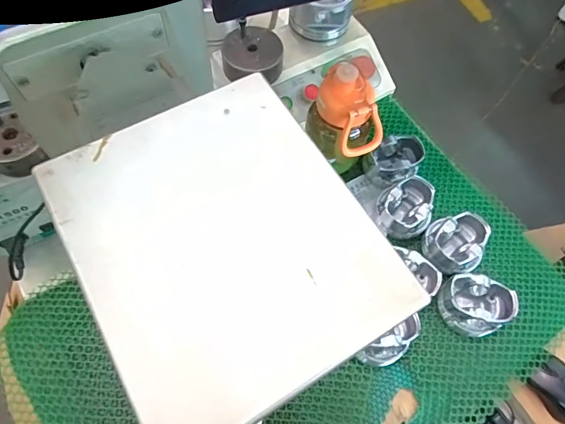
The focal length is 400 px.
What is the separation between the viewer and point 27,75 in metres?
0.196

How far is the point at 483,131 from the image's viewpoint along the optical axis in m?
1.569

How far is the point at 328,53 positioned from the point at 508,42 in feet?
4.755

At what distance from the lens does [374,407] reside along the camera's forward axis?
47.1 centimetres

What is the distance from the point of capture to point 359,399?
18.58 inches

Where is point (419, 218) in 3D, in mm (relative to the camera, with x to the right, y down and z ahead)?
(188, 9, 551)

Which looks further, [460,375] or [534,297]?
[534,297]

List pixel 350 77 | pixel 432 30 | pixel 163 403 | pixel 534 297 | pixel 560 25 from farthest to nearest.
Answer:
pixel 560 25, pixel 432 30, pixel 534 297, pixel 350 77, pixel 163 403

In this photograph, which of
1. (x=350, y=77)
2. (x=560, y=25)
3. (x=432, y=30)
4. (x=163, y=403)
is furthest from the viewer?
(x=560, y=25)

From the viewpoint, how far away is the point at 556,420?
21.25 inches

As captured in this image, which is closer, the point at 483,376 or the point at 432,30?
the point at 483,376

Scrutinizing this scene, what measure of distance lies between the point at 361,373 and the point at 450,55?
4.729 ft

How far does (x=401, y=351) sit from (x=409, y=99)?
1.410 metres

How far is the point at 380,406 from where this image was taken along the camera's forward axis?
473 millimetres

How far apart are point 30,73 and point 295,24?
0.525 m

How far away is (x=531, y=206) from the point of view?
1529 mm

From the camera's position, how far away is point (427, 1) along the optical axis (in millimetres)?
1502

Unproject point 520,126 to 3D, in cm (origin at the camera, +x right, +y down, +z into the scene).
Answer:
(98.1, -35.1, 165.4)

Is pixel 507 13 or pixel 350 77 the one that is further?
pixel 507 13

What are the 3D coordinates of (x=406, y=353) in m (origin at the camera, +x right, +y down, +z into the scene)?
(0.157, 0.180, 0.509)

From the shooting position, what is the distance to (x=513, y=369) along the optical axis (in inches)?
20.33

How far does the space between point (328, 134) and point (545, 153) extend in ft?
4.922

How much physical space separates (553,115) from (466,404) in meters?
1.571
